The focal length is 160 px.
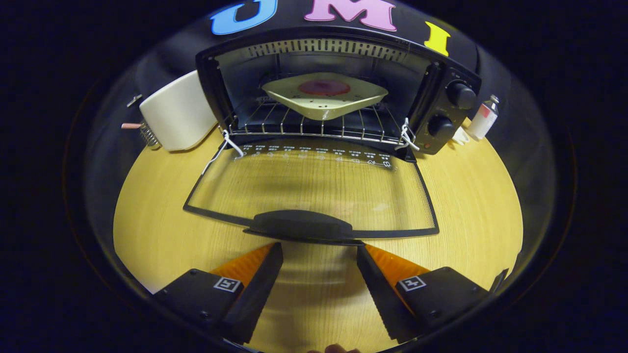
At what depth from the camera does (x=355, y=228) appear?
0.165m

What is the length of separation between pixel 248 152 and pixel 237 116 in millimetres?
68

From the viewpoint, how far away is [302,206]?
0.180 m

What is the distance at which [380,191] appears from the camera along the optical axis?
197 millimetres

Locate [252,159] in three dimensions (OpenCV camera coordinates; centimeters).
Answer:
(-9.6, -4.0, 22.1)

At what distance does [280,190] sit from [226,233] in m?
0.091

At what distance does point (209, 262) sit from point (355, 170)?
0.233m

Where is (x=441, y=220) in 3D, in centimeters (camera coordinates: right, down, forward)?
(17.0, 5.9, 16.8)

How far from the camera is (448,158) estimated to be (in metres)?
0.240

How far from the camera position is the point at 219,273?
0.253ft

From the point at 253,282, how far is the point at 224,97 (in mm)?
218

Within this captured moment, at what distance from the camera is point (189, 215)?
167 millimetres

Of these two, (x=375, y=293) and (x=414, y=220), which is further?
(x=414, y=220)

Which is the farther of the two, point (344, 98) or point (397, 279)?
point (344, 98)

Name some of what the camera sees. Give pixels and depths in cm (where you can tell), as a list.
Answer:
- wire rack [274, 125]
- cream square plate [294, 103]: 15.3 cm
- small white bottle [483, 118]
- white appliance [176, 113]
- black toaster oven [444, 105]

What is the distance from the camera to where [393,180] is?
208 millimetres

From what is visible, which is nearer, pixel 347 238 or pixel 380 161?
pixel 347 238

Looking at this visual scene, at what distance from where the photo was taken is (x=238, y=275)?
8.0 centimetres
